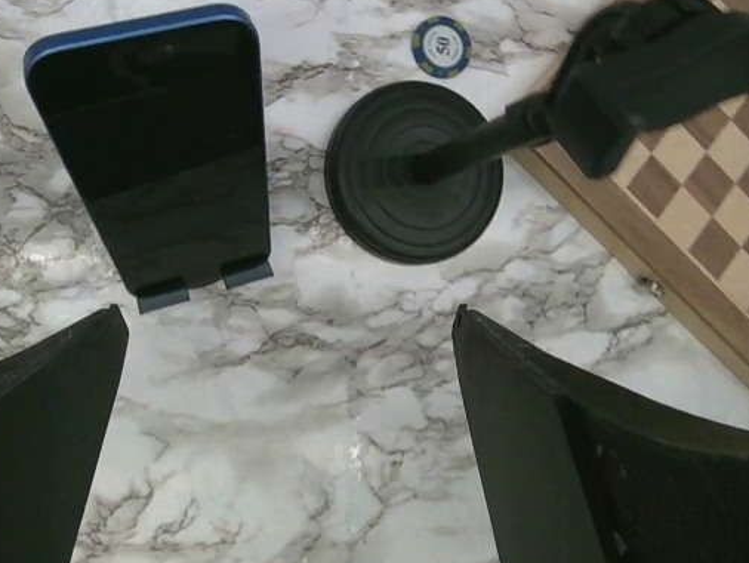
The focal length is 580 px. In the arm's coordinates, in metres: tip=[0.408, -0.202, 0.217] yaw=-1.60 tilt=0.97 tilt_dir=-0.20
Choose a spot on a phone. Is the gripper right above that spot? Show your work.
Phone: at (150, 102)
Going straight down, the gripper lands at: (226, 309)
Gap right in the image ≈ -0.037 m
Gap up in the image ≈ 0.070 m
Image right, in the arm's axes = (cos(yaw), sin(yaw)) = (cos(-1.60), sin(-1.60)) = (-0.029, -1.000)
Image up, in the arm's axes = (-sin(yaw), cos(yaw)) = (1.000, -0.029)
Move = gap right · image right + gap up · image up = -0.037 · (-0.029, -1.000) + 0.070 · (1.000, -0.029) = (0.071, 0.035) m
New position = tip + move = (0.408, -0.202) + (0.071, 0.035) = (0.479, -0.167) m
Length of the move = √(0.071² + 0.035²) = 0.079 m
Lined up (within 0.02 m)? 0.079 ≥ 0.02, so no
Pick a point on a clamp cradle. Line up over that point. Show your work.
Clamp cradle: at (413, 156)
Going straight down, the gripper lands at: (226, 309)
Gap right in the image ≈ 0.107 m
Gap up in the image ≈ 0.089 m
Image right, in the arm's axes = (cos(yaw), sin(yaw)) = (cos(-1.60), sin(-1.60)) = (-0.029, -1.000)
Image up, in the arm's axes = (-sin(yaw), cos(yaw)) = (1.000, -0.029)
Move = gap right · image right + gap up · image up = 0.107 · (-0.029, -1.000) + 0.089 · (1.000, -0.029) = (0.086, -0.110) m
New position = tip + move = (0.408, -0.202) + (0.086, -0.110) = (0.494, -0.312) m
Length of the move = √(0.086² + (-0.110)²) = 0.140 m
Lined up before moving (within 0.02 m)? 0.140 ≥ 0.02, so no
